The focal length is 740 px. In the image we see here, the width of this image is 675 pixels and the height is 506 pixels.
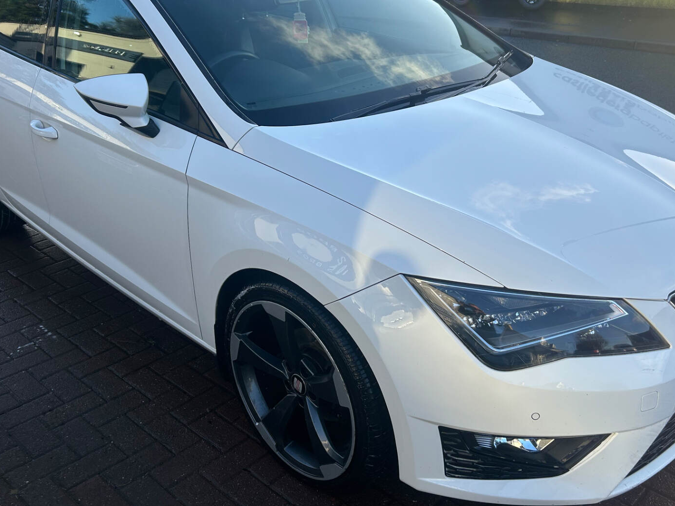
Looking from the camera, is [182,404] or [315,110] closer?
[315,110]

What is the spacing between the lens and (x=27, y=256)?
4584mm

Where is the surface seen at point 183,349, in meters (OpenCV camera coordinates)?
(-0.73, 0.46, 3.58)

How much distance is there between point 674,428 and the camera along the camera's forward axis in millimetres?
2181

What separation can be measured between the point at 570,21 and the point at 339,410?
38.4 feet

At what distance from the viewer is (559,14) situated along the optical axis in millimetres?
13278

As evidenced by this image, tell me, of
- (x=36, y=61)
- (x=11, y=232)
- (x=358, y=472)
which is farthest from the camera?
(x=11, y=232)

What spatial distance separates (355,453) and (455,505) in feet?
1.64

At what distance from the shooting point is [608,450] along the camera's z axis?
2060 mm

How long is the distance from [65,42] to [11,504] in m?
1.96

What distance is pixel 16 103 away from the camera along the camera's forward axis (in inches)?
141

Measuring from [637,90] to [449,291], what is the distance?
22.4 feet

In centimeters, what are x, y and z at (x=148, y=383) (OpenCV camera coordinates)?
(-83, 58, 332)

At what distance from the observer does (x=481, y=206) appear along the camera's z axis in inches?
85.4

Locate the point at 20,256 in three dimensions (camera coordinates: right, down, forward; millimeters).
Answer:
(-1935, 22, 4586)

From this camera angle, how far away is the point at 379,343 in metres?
2.11

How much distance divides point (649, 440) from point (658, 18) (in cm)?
1219

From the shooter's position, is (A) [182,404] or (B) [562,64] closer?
(A) [182,404]

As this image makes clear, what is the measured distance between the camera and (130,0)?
2.94 m

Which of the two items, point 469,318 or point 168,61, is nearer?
point 469,318

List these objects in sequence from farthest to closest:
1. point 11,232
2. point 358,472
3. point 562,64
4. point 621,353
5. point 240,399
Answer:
point 562,64 → point 11,232 → point 240,399 → point 358,472 → point 621,353

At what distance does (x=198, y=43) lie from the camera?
280 centimetres

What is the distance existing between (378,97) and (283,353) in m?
1.03
